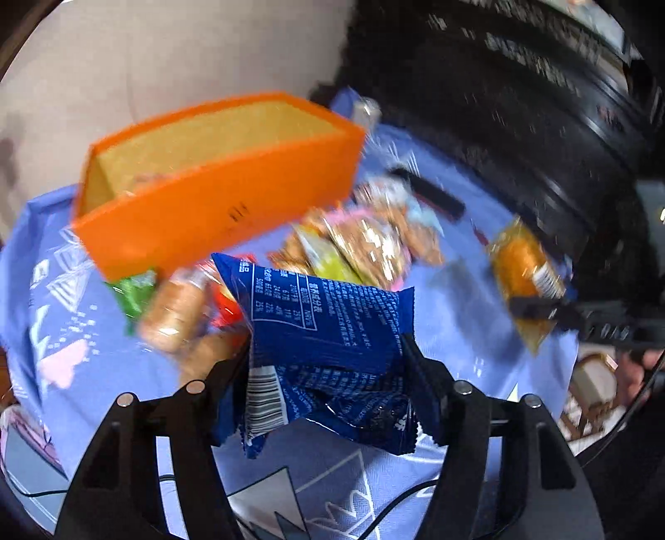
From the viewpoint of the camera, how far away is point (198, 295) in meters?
0.193

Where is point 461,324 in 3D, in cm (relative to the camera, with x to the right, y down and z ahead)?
(15.7, 6.0, 27.1)

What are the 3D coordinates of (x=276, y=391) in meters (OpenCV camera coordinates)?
(-0.020, 0.045, 0.090)

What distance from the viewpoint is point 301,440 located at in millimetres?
179

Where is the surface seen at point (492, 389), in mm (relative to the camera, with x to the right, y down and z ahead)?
(182, 128, 221)

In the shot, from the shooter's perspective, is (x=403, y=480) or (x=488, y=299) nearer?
(x=403, y=480)

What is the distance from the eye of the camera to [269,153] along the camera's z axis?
22.1cm

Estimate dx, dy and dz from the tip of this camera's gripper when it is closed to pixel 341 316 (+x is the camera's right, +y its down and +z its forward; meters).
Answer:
(0.005, -0.017, -0.026)

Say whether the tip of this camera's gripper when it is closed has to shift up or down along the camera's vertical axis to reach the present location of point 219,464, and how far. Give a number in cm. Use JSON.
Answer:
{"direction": "down", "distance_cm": 12.1}

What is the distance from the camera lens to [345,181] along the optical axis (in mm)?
330

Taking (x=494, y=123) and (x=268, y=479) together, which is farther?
(x=494, y=123)

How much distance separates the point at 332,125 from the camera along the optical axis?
32.0cm

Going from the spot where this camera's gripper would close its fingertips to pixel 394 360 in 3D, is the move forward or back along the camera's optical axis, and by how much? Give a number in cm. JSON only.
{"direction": "back", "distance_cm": 3.1}

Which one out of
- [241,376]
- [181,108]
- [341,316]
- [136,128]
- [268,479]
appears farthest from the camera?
[181,108]

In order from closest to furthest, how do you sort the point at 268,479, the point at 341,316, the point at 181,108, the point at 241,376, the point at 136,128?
1. the point at 241,376
2. the point at 341,316
3. the point at 268,479
4. the point at 136,128
5. the point at 181,108

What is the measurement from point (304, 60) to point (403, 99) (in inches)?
10.19

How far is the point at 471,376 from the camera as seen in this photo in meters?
0.229

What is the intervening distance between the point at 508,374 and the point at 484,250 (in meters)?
0.210

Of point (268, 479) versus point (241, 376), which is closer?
point (241, 376)

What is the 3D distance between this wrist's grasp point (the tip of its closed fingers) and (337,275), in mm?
87

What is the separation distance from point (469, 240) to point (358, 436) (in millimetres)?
356

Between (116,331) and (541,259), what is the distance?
399 mm

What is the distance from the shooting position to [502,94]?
1.090ft

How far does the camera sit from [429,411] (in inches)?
2.74

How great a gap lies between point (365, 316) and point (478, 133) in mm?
540

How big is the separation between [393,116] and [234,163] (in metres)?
0.493

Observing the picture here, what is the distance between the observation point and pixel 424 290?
0.292m
